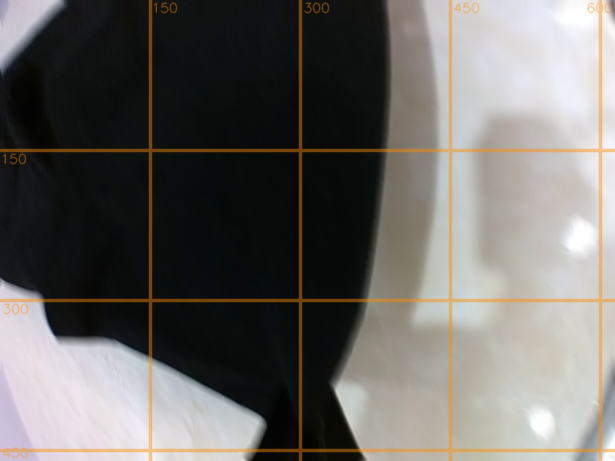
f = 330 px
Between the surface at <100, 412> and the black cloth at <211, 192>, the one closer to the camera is the black cloth at <211, 192>.
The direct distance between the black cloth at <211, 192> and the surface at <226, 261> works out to 0.031 m.
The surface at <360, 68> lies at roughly 0.112 m from the camera.
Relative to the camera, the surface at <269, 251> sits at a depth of 0.129 m.
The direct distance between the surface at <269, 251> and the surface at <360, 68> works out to 0.079 m.
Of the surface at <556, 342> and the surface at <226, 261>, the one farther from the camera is the surface at <226, 261>.
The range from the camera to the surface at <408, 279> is 0.117 m.
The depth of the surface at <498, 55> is 0.097 m.
